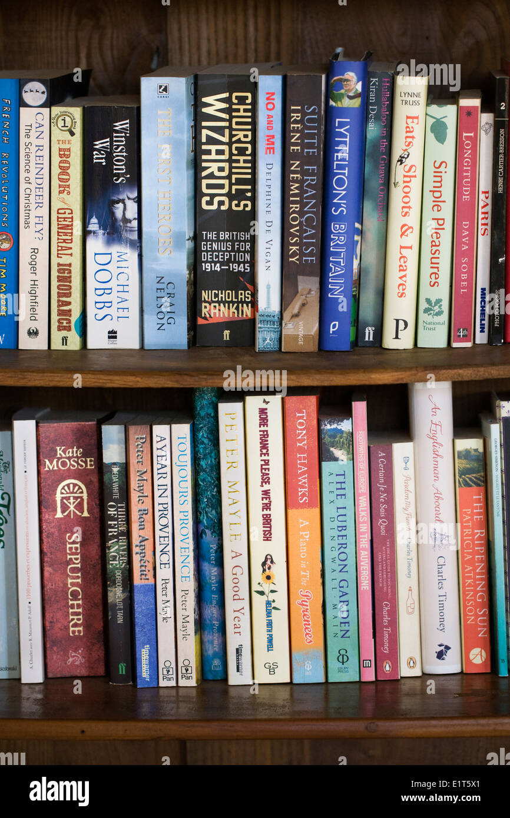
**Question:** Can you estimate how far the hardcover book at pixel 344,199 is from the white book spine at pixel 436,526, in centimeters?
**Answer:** ~25.0 cm.

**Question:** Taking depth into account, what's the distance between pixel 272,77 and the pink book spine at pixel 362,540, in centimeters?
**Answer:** ~33.5 cm.

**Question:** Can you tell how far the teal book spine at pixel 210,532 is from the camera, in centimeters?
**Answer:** ~100.6 cm.

